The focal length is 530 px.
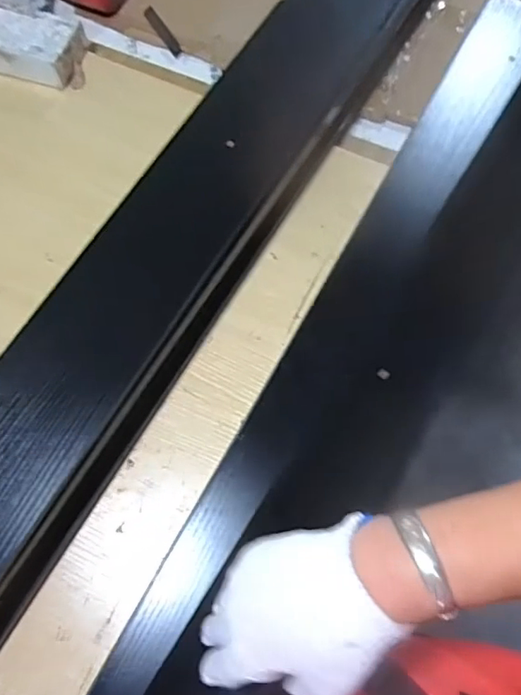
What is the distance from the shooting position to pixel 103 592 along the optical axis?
444mm

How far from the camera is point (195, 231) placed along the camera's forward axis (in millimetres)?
552

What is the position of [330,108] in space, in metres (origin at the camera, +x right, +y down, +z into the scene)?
(0.077, -0.265, 0.641)

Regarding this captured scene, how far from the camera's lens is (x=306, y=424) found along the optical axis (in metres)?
0.484

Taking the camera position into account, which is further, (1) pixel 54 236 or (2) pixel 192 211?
(1) pixel 54 236

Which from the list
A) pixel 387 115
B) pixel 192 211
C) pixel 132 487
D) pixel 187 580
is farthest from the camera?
pixel 387 115

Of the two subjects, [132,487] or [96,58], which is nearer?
[132,487]

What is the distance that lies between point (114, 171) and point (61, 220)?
97 millimetres

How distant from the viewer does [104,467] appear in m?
0.491

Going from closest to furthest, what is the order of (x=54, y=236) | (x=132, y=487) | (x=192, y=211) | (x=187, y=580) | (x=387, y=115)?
(x=187, y=580), (x=132, y=487), (x=192, y=211), (x=54, y=236), (x=387, y=115)

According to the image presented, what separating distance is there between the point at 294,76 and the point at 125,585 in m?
0.562

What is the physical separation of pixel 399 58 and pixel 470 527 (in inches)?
27.02

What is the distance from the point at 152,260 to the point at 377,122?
0.362m

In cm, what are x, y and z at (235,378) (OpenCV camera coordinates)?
(-2.7, 3.5, 54.5)

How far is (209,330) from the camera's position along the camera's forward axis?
1.834 feet

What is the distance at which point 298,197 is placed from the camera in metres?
0.645

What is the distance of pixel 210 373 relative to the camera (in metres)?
0.542

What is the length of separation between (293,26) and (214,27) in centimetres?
17.7

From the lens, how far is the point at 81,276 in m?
0.501

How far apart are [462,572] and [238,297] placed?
1.253ft

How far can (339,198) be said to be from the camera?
2.108 feet

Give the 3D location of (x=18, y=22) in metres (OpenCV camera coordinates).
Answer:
(-0.305, -0.400, 0.706)

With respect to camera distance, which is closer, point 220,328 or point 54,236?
point 220,328
